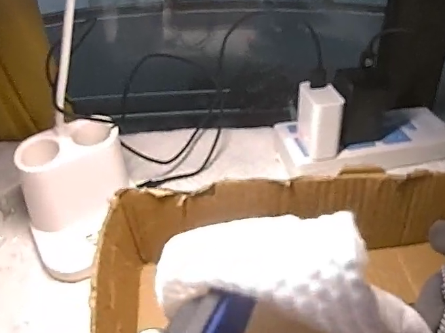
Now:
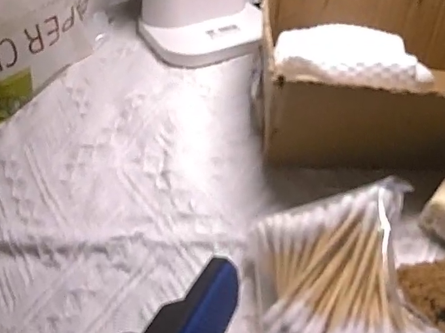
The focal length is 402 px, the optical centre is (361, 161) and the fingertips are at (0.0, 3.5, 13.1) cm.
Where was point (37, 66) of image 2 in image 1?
out of view
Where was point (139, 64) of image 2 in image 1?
[29, 275]
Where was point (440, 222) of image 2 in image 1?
out of view
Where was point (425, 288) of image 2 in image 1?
out of view
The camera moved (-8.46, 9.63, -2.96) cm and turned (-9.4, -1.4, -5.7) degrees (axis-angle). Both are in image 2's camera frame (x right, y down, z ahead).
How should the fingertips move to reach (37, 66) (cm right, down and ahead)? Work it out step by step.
Match in image 1: out of view, so can't triangulate
Depth by eye ≈ 19.5 cm
Right of the camera ≈ -21.4 cm
Down from the camera ≈ -6.2 cm
From the fingertips = (right, down, depth) - fingertips = (-21.4, -6.2, 19.5) - (0.0, 3.5, 13.1) = (-21.4, -9.7, 6.4) cm
Is that point where the fingertips would close? no
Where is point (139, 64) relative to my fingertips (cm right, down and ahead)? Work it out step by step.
Match in image 1: (29, 275)
Lens distortion: too large to triangulate
Depth by eye ≈ 25.8 cm
Right of the camera ≈ -16.4 cm
Down from the camera ≈ -7.1 cm
From the fingertips = (right, down, depth) - fingertips = (-16.4, -7.1, 25.8) - (0.0, 3.5, 13.1) = (-16.4, -10.6, 12.7) cm
Is that point where the fingertips would close? no
